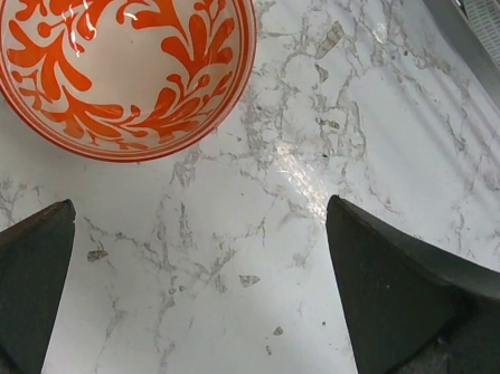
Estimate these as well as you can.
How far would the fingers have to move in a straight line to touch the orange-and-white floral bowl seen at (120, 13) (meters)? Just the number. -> 0.129
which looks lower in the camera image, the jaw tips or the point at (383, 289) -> the point at (383, 289)
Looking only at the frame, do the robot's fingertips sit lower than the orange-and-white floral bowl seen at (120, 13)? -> yes
